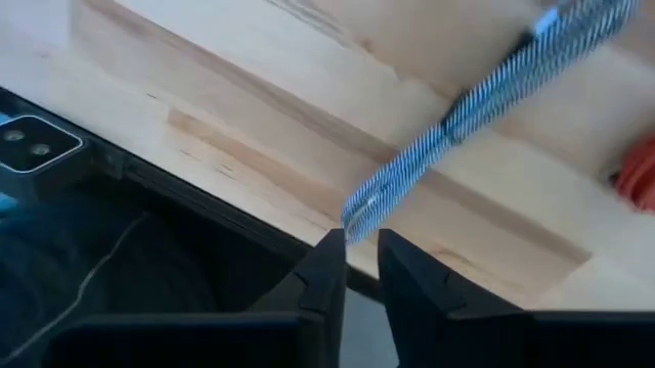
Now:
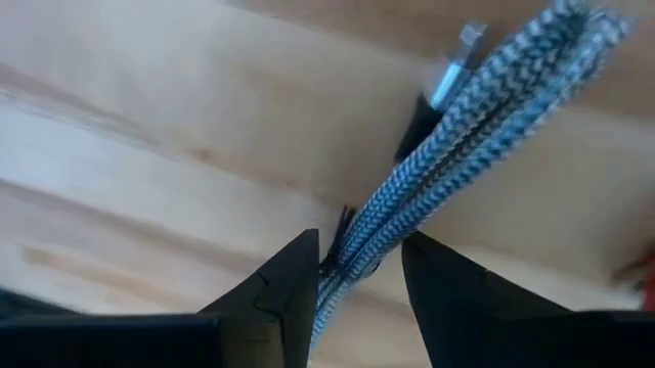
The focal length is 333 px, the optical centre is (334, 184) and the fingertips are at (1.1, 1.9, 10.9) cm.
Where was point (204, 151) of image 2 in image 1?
[365, 41]
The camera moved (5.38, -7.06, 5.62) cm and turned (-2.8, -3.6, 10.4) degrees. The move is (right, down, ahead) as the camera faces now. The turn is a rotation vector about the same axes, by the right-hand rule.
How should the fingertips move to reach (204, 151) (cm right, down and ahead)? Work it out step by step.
In image 1: (365, 41)
Lens distortion: small
With the camera's turn undone = (365, 41) rotated by (2.8, 3.6, -10.4) degrees = (358, 15)
Parallax in x = 358 − 204 = 154 px
Pixels from centre = 358 − 334 = 24 px
Depth = (focal length × move right − pixels from centre × move ahead) / parallax = (333 × 5.38 − 24 × 5.62) / 154 = (1791.54 − 134.88) / 154 = 1656.66 / 154 = 10.8 cm
Right of the camera = (x − centre x) × depth / focal length = (204 − 334) × 10.8 / 333 = -4.2 cm
Down from the camera = (y − centre y) × depth / focal length = (151 − 184) × 10.8 / 333 = -1.1 cm
Offset = (right, down, depth) − fingertips = (-4.2, -1.1, 10.8) − (1.1, 1.9, 10.9) = (-5.3, -3.0, -0.1) cm
Would the fingertips close on that exact spot? no
